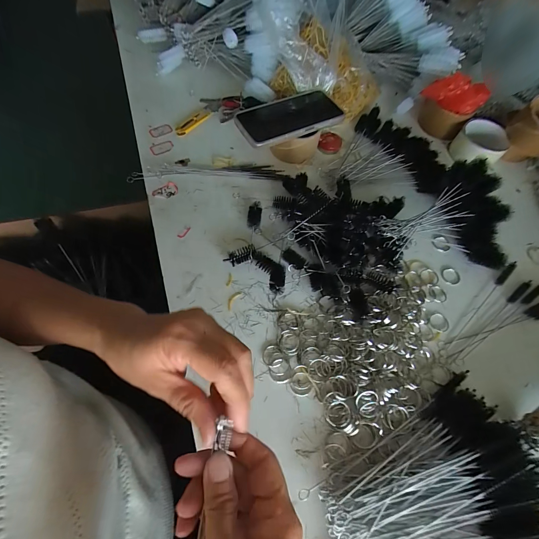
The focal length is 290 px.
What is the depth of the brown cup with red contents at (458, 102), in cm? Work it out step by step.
Edges: (471, 78), (422, 130)
Real span ≈ 12.8 cm
Span in the image = √((471 - 422)² + (130 - 78)²) = 71 px
Distance = focal length × real span / span in the image = 290 × 12.8 / 71 = 52.3 cm
